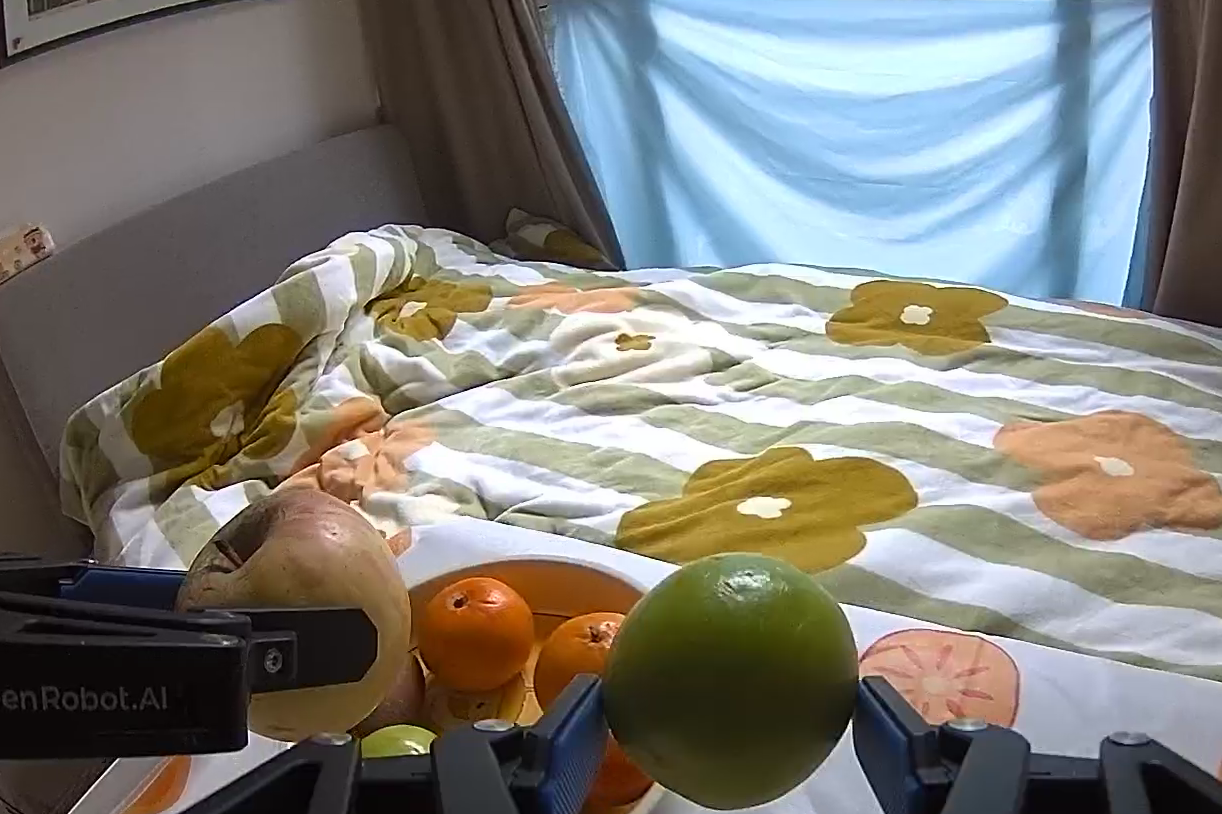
Would the part of the fruit-print cloth @ <1194, 719> be in the half of this photo touching the neighbouring image if the neighbour went on the left?
no
If you stood where the camera is, facing the same way, which way, right or left, would you turn your head to look straight at the fruit-print cloth @ <1194, 719>?
right
